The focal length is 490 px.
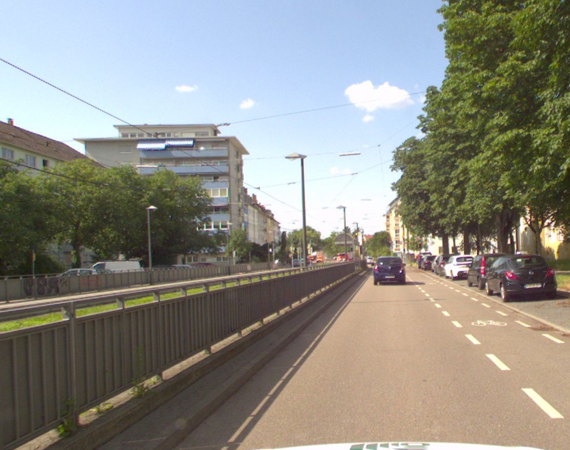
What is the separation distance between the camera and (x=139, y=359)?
16.5ft

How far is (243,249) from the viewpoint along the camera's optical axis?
245ft

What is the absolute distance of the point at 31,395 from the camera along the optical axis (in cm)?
363

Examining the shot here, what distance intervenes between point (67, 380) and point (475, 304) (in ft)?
41.7

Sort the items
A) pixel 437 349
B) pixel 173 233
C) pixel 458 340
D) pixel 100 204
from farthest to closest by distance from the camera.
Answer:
pixel 173 233 → pixel 100 204 → pixel 458 340 → pixel 437 349

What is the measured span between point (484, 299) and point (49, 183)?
3909 cm

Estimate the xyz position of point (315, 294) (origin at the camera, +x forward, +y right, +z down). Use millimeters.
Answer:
(16530, 1129, 2304)

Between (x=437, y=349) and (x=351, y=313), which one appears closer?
(x=437, y=349)

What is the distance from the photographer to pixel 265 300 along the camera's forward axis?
32.5 feet

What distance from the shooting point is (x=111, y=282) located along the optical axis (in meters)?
27.1

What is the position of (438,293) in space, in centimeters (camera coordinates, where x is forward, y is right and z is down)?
(1853, 609, 265)

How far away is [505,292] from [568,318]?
411 cm

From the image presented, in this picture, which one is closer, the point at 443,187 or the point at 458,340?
the point at 458,340

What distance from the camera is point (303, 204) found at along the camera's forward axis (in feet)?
52.8

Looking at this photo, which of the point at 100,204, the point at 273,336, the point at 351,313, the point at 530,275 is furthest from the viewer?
the point at 100,204

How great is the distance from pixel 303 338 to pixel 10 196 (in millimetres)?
27888

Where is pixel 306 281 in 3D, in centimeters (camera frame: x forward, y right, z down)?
(1482, 75, 166)

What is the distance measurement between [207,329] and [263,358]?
0.96 metres

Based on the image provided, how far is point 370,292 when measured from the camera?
786 inches

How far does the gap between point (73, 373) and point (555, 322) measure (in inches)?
376

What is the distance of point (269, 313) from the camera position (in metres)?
10.1

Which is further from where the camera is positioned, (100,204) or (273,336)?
(100,204)

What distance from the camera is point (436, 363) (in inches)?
259
